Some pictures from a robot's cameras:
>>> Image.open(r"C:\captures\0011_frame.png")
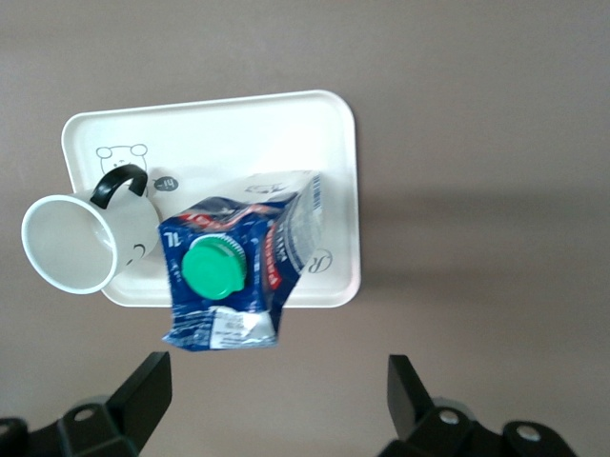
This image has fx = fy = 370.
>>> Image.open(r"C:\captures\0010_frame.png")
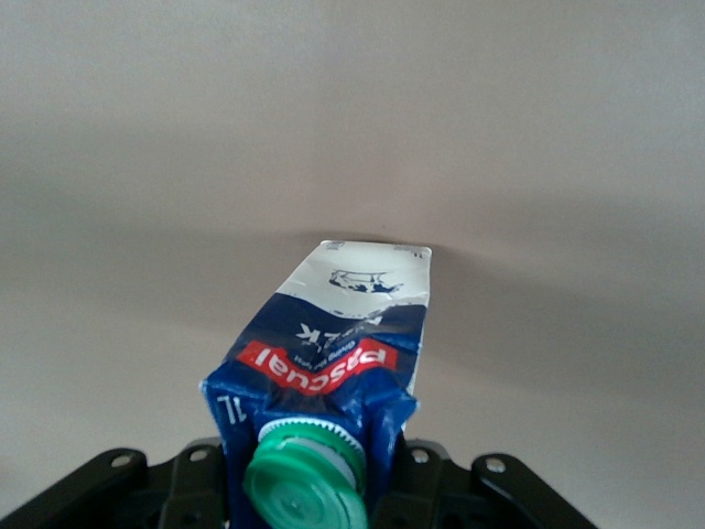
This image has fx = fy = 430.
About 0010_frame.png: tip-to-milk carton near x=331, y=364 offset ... Right 0.3 centimeters / up 3.4 centimeters / back 3.1 centimeters
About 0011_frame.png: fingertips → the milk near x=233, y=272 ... 5.0 centimeters
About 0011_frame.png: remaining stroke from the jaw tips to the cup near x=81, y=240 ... 22.7 centimeters
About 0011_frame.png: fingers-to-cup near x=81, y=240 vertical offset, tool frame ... Up 2.3 centimeters
